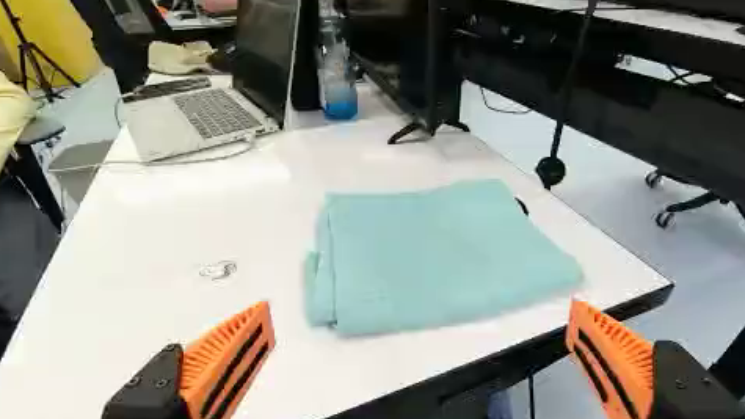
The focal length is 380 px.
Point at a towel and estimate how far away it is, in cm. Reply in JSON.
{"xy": [439, 247], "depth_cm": 40.7}
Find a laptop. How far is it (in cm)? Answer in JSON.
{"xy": [218, 98], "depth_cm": 80.7}
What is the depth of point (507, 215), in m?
0.451
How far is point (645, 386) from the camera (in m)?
0.119
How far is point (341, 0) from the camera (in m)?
0.682
